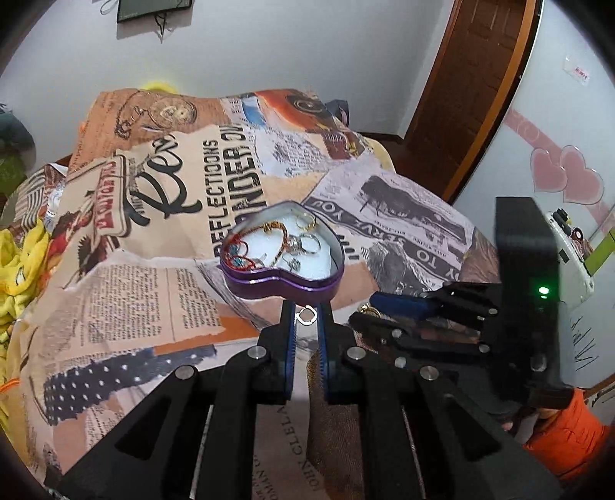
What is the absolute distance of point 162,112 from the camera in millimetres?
411

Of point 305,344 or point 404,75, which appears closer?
point 305,344

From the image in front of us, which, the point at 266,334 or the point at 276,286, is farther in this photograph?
the point at 276,286

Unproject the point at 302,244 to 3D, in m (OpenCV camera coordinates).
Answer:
(-0.005, -0.003, 0.201)

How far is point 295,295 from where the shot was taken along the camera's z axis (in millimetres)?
180

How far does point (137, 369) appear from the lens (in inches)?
4.00

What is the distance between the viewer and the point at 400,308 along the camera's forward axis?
7.16 inches

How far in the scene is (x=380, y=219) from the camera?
11.22 inches

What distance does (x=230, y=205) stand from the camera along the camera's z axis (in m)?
0.264

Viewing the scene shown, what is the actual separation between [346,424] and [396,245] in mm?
181

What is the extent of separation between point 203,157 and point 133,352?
0.271 meters

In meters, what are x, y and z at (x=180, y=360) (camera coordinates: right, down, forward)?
(-0.078, 0.068, 0.116)

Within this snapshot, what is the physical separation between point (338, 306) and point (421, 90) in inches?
88.09

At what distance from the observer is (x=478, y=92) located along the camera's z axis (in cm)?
113.2

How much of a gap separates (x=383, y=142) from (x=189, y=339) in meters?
2.257

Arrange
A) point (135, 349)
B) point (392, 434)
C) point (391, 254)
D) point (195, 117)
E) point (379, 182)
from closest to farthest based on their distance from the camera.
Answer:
1. point (392, 434)
2. point (135, 349)
3. point (391, 254)
4. point (379, 182)
5. point (195, 117)

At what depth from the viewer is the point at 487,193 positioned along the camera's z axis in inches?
35.82
